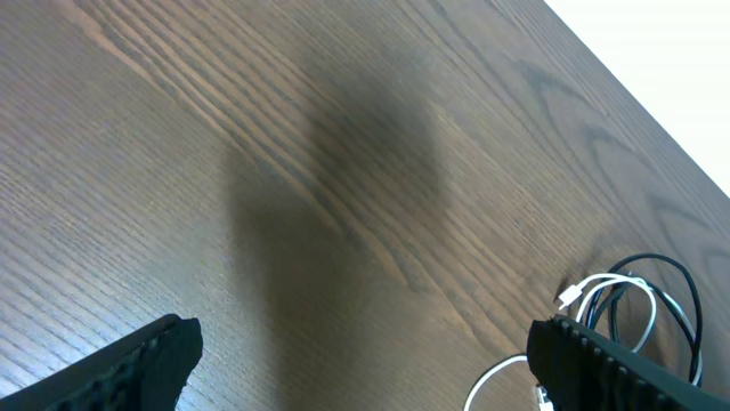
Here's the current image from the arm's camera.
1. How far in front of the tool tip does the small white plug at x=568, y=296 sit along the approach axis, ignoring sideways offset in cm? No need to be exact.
19 centimeters.
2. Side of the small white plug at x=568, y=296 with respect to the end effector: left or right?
Right.
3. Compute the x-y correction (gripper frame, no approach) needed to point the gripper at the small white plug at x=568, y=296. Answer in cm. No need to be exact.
Right 18 centimeters, down 15 centimeters.
